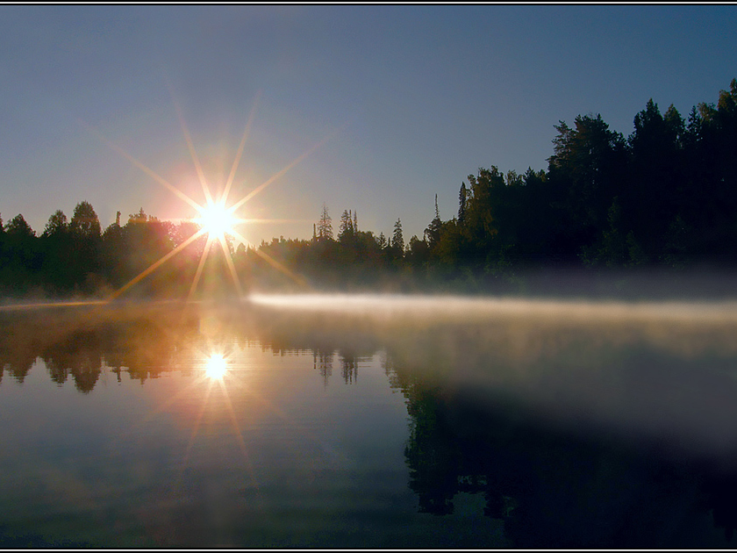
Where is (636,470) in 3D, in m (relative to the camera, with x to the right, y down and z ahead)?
(3.95, 2.87, 8.27)

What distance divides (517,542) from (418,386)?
25.3 feet

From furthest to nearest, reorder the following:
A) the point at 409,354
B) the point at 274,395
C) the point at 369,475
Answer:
1. the point at 409,354
2. the point at 274,395
3. the point at 369,475

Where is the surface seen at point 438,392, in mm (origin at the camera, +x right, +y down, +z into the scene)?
(1641, 2738, 13179)

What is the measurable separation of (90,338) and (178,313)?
24.4 meters

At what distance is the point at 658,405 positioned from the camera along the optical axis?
12186 mm

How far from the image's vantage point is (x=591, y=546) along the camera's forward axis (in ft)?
20.7

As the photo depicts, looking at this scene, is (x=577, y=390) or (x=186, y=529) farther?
(x=577, y=390)

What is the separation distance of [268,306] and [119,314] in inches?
664

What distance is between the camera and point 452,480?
793cm

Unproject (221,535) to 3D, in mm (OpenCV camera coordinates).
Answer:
(-1636, 2877, 6222)

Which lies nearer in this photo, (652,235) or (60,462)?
(60,462)

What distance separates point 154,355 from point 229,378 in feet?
19.7

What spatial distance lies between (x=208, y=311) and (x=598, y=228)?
39.8 metres

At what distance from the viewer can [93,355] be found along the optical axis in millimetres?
20016

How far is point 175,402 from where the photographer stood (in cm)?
1217

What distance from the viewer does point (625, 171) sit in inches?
2194

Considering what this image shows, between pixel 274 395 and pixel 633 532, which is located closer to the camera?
pixel 633 532

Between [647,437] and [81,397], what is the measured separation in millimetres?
11900

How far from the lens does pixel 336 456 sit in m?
8.72

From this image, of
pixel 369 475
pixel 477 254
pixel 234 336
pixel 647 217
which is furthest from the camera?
pixel 477 254

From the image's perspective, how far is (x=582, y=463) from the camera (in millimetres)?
8523

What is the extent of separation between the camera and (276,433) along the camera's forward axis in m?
9.94
